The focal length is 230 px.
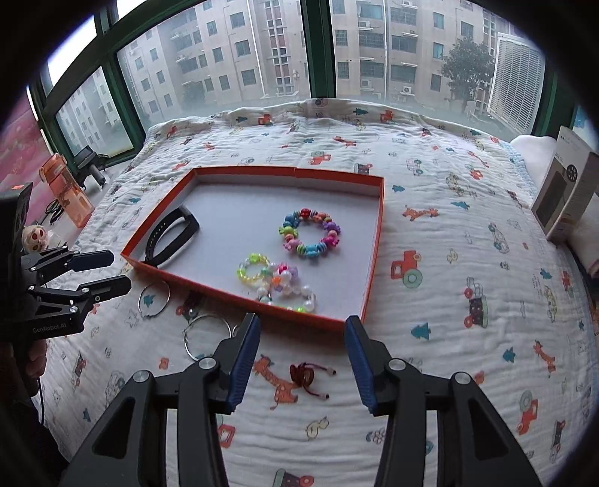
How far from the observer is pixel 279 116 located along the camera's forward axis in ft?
1.474

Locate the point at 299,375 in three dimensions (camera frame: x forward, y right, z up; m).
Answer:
(0.166, -0.001, -0.091)

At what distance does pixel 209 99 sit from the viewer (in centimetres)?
47.1

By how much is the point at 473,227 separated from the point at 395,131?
274 millimetres

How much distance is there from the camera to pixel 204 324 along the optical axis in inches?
7.93

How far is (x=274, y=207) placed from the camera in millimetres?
286

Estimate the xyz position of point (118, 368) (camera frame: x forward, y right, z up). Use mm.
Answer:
(172, -200, -120)

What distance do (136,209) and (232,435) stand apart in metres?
0.403

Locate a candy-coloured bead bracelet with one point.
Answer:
[310,234]

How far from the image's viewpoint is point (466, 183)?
0.937 feet

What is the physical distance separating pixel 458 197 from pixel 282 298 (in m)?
0.286

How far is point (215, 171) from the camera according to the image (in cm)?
33.0

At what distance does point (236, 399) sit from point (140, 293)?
0.239 meters

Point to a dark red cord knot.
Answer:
(303,375)

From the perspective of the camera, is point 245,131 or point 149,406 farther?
point 245,131

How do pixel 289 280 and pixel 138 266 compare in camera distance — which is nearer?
pixel 289 280

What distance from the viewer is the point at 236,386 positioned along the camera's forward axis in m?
0.070

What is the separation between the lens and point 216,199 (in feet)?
1.034

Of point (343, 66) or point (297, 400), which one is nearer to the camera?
point (297, 400)
